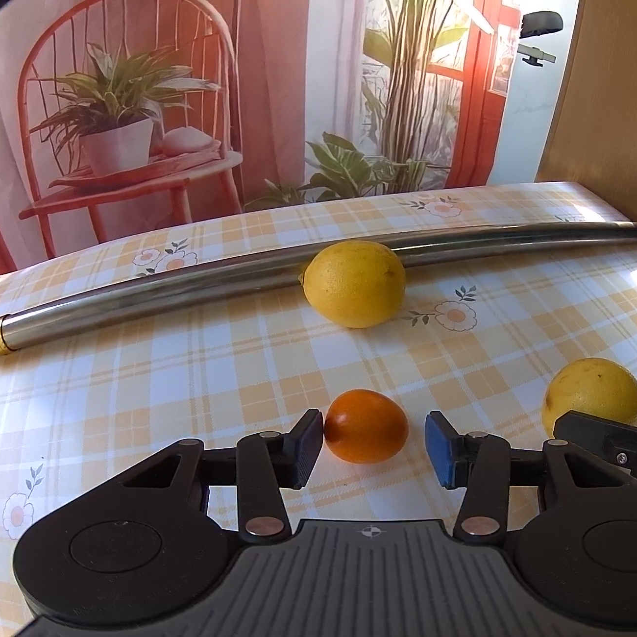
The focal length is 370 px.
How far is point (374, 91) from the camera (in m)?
0.53
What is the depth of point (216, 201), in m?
0.59
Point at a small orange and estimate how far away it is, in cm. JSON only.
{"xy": [366, 425], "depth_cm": 15.4}
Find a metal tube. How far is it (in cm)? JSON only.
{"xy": [158, 294], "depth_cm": 21.9}
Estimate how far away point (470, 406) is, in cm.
20.4
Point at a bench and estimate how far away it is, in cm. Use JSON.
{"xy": [134, 372], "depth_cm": 19.7}
